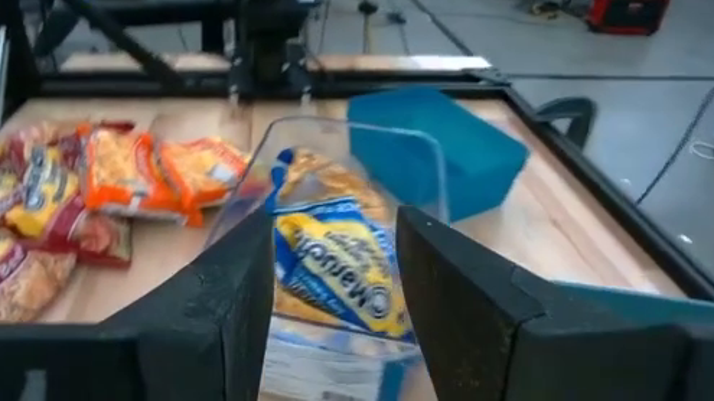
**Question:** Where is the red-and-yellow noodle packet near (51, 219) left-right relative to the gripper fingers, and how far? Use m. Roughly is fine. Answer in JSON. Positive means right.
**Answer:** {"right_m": -0.22}

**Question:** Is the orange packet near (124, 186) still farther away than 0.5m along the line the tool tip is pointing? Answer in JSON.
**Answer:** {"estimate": false}

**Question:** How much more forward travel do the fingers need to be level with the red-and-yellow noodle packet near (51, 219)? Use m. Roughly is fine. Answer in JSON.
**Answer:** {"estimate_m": 0.25}

